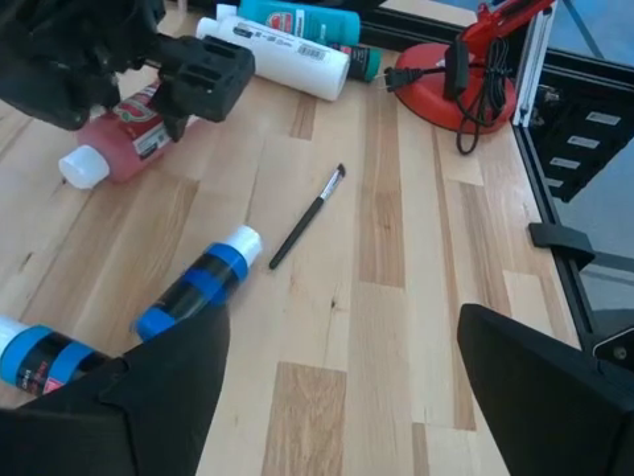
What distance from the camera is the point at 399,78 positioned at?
46.8cm

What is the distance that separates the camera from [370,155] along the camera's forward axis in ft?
1.392

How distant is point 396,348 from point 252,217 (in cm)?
15.1

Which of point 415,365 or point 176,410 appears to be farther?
point 415,365

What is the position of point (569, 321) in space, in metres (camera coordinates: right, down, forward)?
(0.203, 0.068, 0.342)

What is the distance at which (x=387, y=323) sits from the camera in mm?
311

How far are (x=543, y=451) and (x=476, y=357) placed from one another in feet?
0.083

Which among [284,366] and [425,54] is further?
[425,54]

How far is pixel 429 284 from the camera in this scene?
340 millimetres

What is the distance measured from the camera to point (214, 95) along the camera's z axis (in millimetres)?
254

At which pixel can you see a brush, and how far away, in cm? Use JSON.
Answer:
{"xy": [305, 218], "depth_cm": 35.2}

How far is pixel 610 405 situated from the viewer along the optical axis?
6.1 cm

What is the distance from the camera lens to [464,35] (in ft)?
1.531

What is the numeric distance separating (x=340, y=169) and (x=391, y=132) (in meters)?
0.097

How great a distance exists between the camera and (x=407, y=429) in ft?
0.874

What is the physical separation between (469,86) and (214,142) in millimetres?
275

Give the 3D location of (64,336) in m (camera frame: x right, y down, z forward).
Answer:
(-0.143, 0.056, 0.238)

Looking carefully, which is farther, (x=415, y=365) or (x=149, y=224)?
(x=149, y=224)
